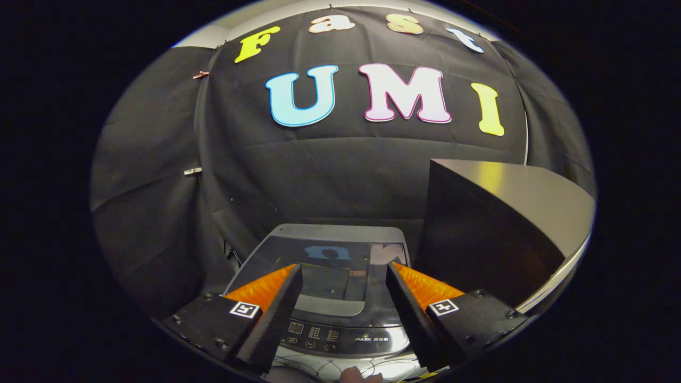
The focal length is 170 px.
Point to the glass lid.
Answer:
(324,255)

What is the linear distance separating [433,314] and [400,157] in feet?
2.115

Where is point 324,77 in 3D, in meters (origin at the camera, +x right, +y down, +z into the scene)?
(-0.086, -0.560, 0.535)

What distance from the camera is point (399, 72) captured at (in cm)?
49.1

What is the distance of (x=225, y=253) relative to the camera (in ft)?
2.969

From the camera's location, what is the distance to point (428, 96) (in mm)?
515

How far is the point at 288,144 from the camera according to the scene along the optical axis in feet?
2.184

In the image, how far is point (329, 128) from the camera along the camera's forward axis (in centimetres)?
62.4

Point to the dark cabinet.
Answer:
(495, 223)

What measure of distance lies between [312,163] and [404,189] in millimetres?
390

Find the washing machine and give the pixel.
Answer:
[340,232]

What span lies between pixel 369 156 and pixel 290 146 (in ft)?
1.065

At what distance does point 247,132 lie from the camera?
2.170ft

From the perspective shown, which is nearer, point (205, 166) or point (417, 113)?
point (417, 113)

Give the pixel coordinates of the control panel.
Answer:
(340, 334)

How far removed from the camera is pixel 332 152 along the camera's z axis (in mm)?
659

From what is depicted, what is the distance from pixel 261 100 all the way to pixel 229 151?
33.4 centimetres

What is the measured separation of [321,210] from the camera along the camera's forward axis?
76.6cm

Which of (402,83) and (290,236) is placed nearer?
(290,236)

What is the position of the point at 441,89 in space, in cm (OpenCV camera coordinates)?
(39.0, -51.0, 48.8)

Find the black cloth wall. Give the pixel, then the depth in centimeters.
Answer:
(319, 175), 70.4 centimeters

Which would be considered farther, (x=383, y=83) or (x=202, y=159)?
(x=202, y=159)
